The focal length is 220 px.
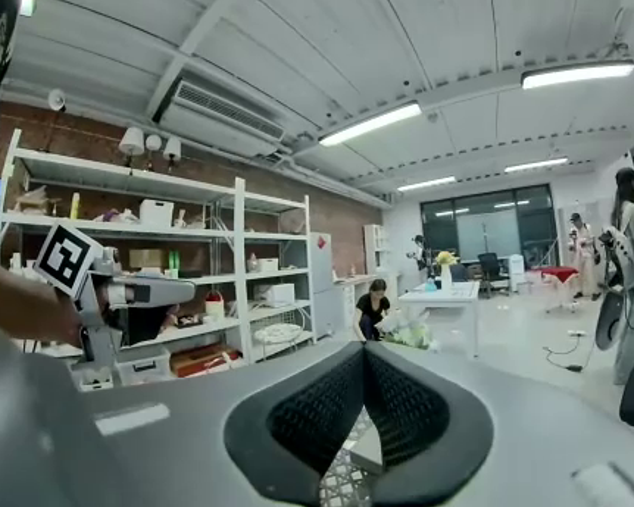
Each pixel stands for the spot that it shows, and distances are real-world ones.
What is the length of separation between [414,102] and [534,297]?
13.904 ft

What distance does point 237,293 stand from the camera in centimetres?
220.8

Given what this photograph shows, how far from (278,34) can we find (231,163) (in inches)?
71.84

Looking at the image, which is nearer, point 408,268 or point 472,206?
point 472,206

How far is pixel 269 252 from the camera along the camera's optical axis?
3227 mm

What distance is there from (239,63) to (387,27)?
1.344m

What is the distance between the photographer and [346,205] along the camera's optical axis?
16.016 feet

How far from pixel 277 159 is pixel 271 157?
0.289 ft

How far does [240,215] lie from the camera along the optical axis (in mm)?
2261

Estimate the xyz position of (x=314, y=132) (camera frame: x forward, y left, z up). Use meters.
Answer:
(2.846, 0.090, 1.667)

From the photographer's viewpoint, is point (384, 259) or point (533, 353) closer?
point (533, 353)

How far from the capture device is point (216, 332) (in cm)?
254.9

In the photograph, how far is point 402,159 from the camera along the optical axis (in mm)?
3707

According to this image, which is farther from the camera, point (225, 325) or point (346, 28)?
point (225, 325)

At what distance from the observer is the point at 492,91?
1402mm

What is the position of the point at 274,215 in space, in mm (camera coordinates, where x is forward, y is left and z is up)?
(3370, 654, 569)

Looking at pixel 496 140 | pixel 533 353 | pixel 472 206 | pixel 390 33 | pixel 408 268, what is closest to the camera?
pixel 390 33

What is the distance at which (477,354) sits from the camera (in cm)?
184.5

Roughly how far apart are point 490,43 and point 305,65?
5.658 feet

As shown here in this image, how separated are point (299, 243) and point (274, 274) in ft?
2.275

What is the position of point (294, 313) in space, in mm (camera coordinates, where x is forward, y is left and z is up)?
(3111, 316, -836)

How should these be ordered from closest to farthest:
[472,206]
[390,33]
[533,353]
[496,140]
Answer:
[390,33]
[533,353]
[496,140]
[472,206]

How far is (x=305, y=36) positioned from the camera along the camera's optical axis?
1333 millimetres
